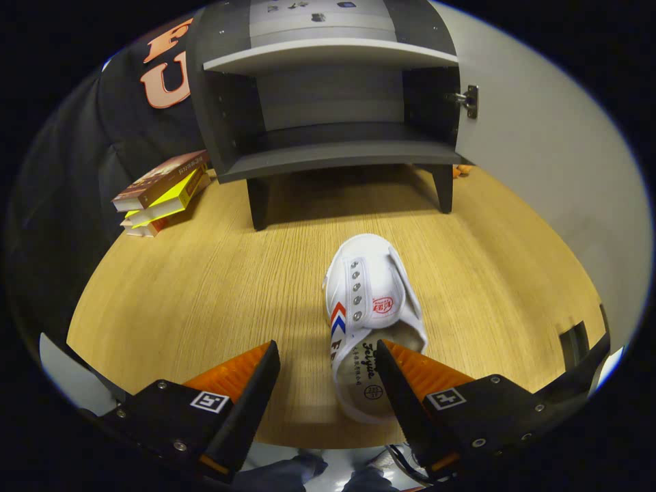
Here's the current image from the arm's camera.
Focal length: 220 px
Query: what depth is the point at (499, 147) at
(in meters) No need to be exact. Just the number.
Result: 0.18
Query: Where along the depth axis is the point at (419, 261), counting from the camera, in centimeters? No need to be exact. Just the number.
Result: 28
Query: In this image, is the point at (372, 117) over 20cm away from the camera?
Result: Yes
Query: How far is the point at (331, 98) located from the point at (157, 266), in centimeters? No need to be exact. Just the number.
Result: 55
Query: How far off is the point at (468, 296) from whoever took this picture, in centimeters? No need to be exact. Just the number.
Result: 23
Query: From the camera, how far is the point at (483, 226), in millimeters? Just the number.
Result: 318
